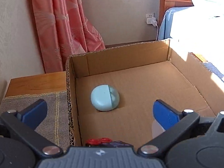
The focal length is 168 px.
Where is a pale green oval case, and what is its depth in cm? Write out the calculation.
Pixel: (105, 98)
Edges: (90, 98), (119, 98)
Apparent size = 119 - 90 = 29 px
True size: about 5.2 cm
Depth = focal length * true size / apparent size = 168 * 5.2 / 29 = 30.1 cm
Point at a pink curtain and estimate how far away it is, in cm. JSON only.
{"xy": [57, 0], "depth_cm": 71.5}
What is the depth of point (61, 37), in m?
0.818
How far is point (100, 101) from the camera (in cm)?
28.6
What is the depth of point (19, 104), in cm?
32.2
